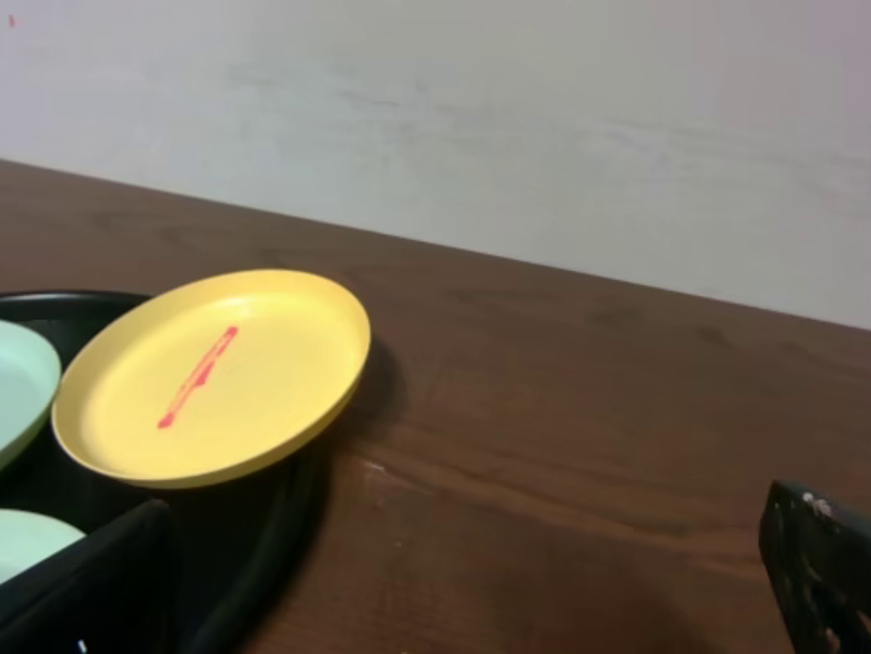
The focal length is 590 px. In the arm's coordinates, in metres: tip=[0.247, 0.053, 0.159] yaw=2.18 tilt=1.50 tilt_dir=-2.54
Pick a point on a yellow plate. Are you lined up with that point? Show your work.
Yellow plate: pixel (215, 375)
Spot straight below the gripper: below the image
Error right in the image ≈ -0.139 m
Error up in the image ≈ 0.238 m
Image right, in the arm's axes = (cos(yaw), sin(yaw)) = (cos(2.18), sin(2.18)) = (-0.572, 0.820)
Image up, in the arm's axes = (-sin(yaw), cos(yaw)) = (-0.820, -0.572)
Move = error right · image right + error up · image up = -0.139 · (-0.572, 0.820) + 0.238 · (-0.820, -0.572) = (-0.116, -0.250) m
Target = tip + move = (0.247, 0.053) + (-0.116, -0.250) = (0.131, -0.197) m
Length of the move = √((-0.116)² + (-0.250)²) = 0.276 m
Lined up (within 0.02 m)? 0.276 ≥ 0.02, so no
